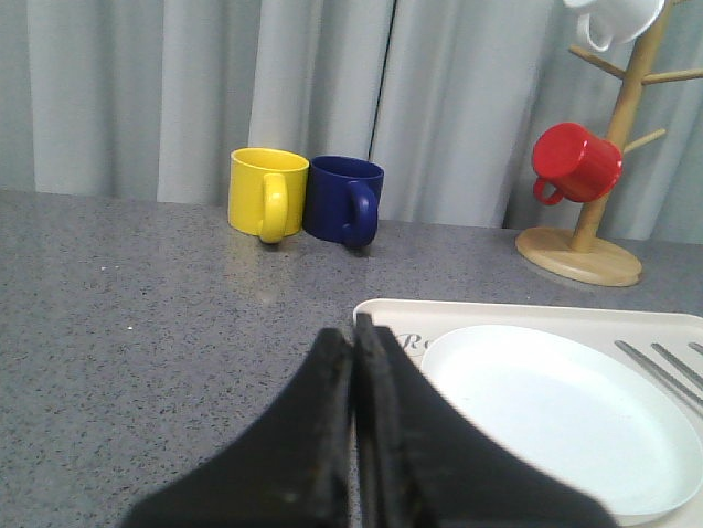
So how far is the surface at (23, 352) from the surface at (95, 502)?
(A) 0.557 metres (B) 0.147 metres (C) 0.286 metres
(B)

Depth ordering question: the surface at (340, 315) in front of the surface at (95, 502) relative to the camera?
(A) Yes (B) No
(B)

How much distance lies between the surface at (398, 82) and the surface at (323, 215), point to point?
(A) 0.187 metres (B) 0.397 metres
(A)

Can you estimate how far the surface at (618, 128) is from the surface at (398, 51)?
(A) 0.126 metres (B) 0.264 metres
(B)

Distance of the surface at (23, 352) from camera < 0.7 metres?
(A) Yes (B) No
(A)

Please report the distance between the lens and the surface at (398, 82).
(A) 0.959 metres (B) 0.642 metres (C) 0.430 metres
(B)

please estimate depth for the surface at (618, 128)
(A) 0.606 metres (B) 0.293 metres
(A)

